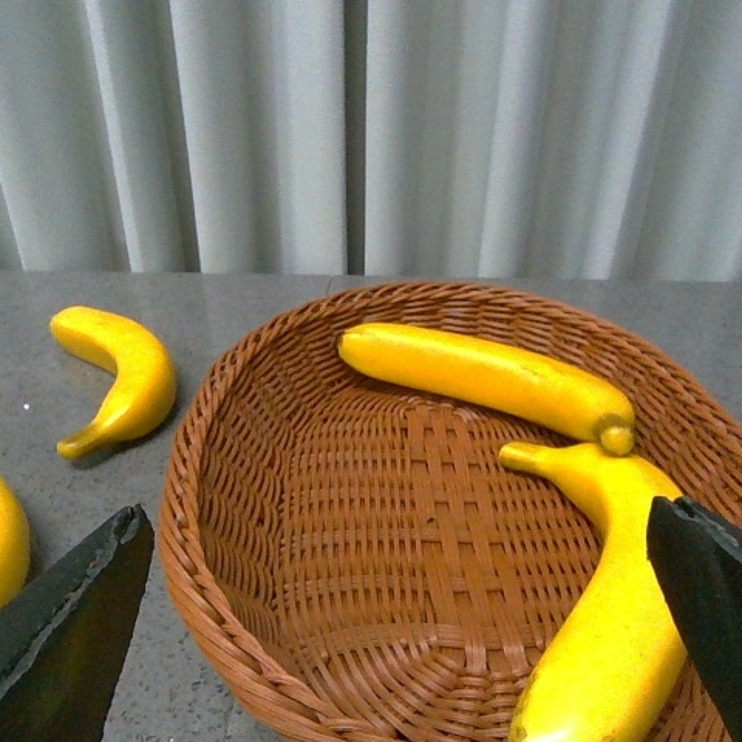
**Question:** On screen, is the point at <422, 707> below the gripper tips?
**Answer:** Yes

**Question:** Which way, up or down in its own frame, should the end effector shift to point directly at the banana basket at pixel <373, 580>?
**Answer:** Down

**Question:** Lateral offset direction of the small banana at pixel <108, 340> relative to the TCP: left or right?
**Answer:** Left

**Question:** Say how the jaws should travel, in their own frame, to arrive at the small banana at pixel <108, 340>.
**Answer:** Left 166 millimetres, down 124 millimetres, forward 311 millimetres

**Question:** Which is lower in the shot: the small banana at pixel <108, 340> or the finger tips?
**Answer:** The finger tips

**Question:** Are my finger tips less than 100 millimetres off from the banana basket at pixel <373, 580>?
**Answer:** No

